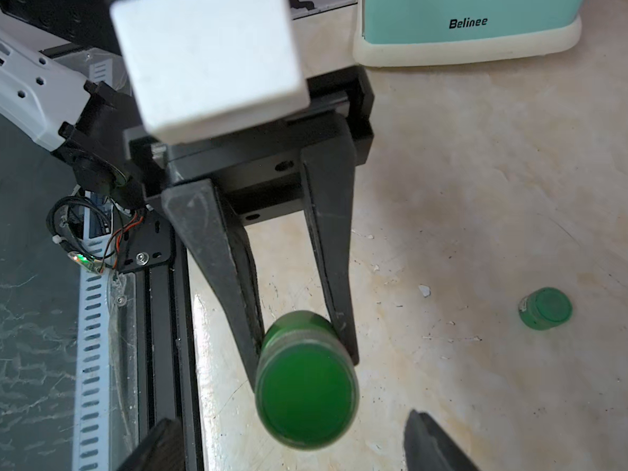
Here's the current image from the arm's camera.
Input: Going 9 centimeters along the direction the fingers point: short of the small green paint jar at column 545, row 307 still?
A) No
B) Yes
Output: B
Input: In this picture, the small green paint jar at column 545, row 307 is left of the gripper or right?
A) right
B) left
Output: A
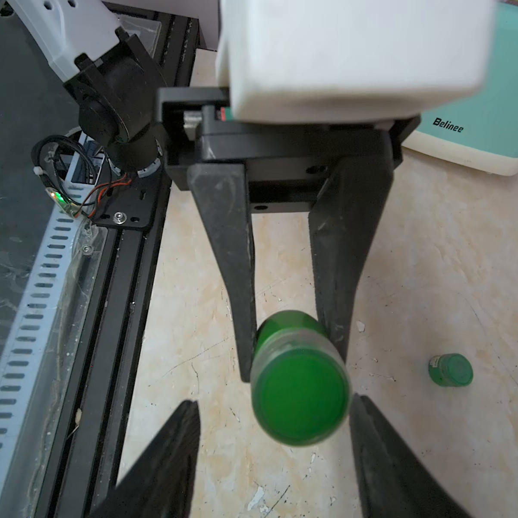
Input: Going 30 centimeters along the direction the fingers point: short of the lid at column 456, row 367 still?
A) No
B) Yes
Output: A
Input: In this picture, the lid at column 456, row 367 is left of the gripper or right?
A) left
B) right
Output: B
